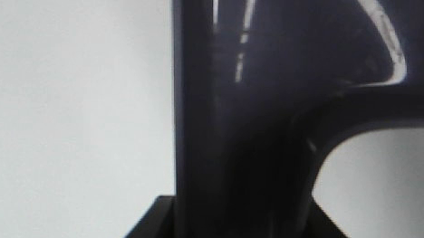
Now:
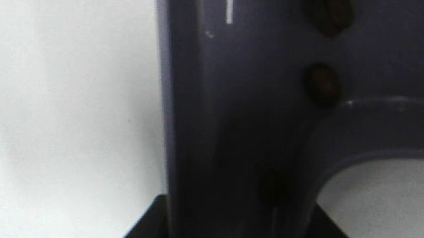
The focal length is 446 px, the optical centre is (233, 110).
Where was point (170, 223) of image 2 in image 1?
on the gripper
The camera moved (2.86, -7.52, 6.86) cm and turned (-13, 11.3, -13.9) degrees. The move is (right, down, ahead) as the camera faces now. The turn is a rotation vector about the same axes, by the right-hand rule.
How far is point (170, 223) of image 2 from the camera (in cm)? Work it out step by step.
Same point in image 1: it moves with the camera, so can't triangulate
Depth ≈ 10.1 cm
